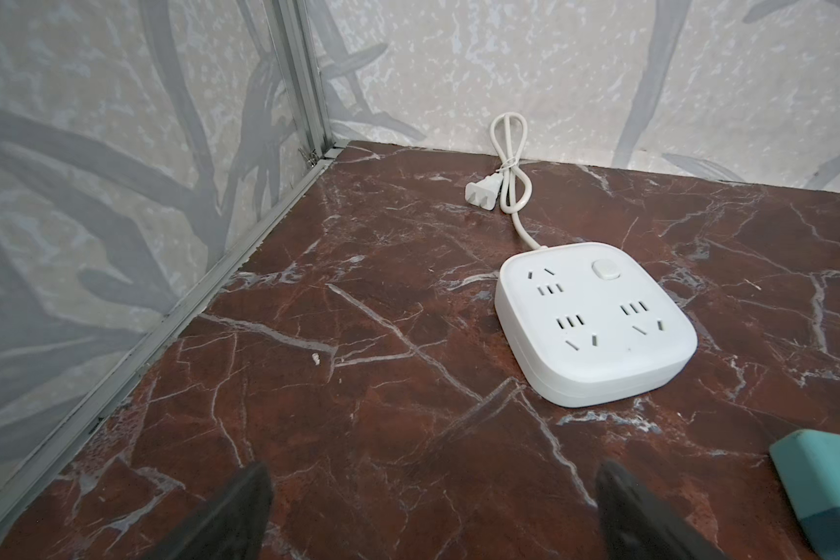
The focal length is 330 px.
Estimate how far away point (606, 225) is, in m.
0.301
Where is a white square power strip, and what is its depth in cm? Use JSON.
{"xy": [599, 333], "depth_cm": 18.5}
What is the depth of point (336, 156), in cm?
39.4
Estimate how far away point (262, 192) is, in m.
0.388
